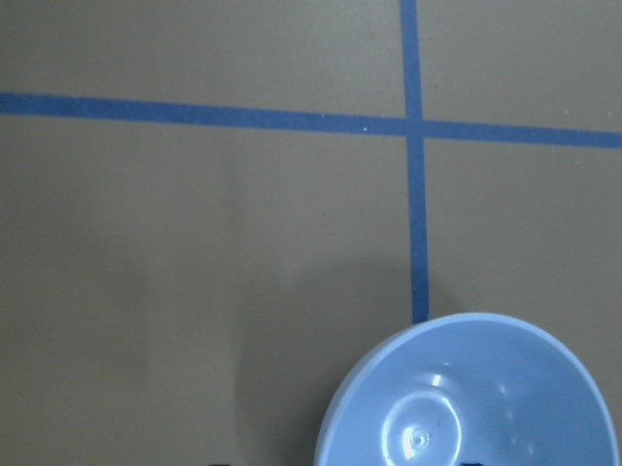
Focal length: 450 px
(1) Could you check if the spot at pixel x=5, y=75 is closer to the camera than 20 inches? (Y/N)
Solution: Y
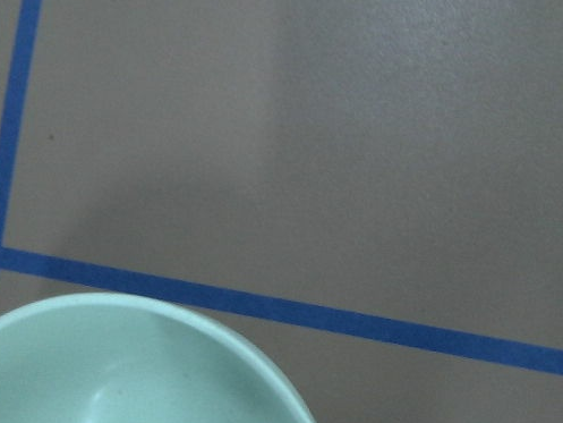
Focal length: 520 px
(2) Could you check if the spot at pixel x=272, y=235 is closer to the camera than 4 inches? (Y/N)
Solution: N
